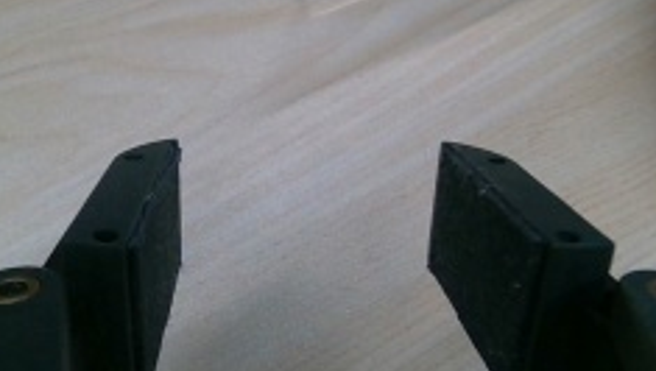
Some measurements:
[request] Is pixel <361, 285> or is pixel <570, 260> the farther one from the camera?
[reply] pixel <361, 285>
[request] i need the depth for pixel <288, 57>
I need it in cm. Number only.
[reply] 16.8
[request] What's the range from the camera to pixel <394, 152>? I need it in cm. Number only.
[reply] 15.7
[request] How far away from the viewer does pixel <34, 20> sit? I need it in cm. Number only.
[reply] 16.1
